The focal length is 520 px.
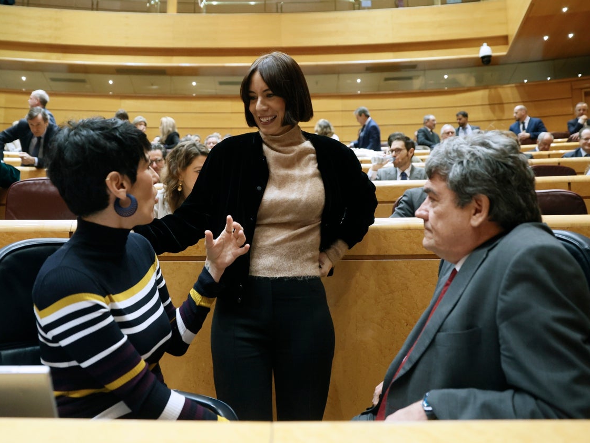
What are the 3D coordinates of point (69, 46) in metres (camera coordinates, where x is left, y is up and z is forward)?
(4.37, 3.40, 10.06)

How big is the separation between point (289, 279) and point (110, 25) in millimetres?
10297

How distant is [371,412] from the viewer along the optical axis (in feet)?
3.98

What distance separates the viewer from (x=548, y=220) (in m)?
1.71

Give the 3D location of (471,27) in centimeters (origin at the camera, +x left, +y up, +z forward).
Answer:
(-344, 378, 1017)

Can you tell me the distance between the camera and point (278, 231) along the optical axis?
56.3 inches

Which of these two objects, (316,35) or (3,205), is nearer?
(3,205)

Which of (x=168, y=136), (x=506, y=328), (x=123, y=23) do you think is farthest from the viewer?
(x=123, y=23)

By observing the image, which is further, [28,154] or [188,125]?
[188,125]

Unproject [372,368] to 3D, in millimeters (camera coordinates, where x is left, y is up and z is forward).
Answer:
(-261, -493, 1751)

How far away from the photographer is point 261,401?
4.41 feet

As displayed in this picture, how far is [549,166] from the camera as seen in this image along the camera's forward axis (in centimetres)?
382

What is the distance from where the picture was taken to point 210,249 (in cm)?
128

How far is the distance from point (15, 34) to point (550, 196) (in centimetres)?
1039

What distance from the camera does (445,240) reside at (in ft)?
3.59

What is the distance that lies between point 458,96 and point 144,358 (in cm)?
1050

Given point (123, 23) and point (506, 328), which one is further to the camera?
point (123, 23)

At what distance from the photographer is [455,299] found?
1.01 metres

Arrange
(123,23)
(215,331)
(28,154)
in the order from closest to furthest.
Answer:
(215,331)
(28,154)
(123,23)

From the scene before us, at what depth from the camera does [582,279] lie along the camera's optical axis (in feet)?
2.83

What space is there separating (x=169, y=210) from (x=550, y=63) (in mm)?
10307

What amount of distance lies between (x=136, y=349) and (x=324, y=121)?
5447mm

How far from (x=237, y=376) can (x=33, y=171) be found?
11.7 ft
